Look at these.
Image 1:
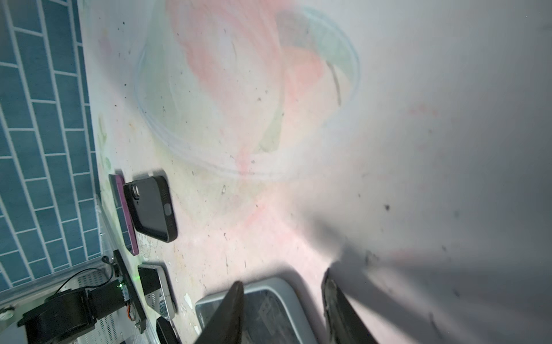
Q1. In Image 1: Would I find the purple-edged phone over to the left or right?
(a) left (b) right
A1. (a) left

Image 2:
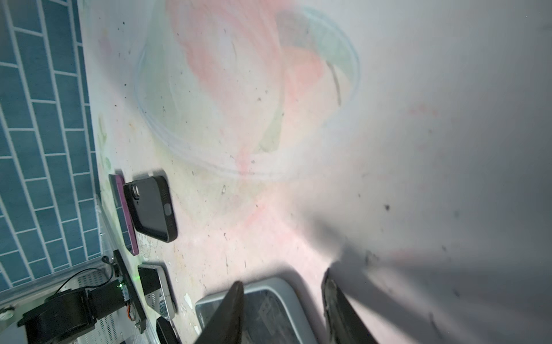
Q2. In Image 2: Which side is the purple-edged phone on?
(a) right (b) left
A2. (b) left

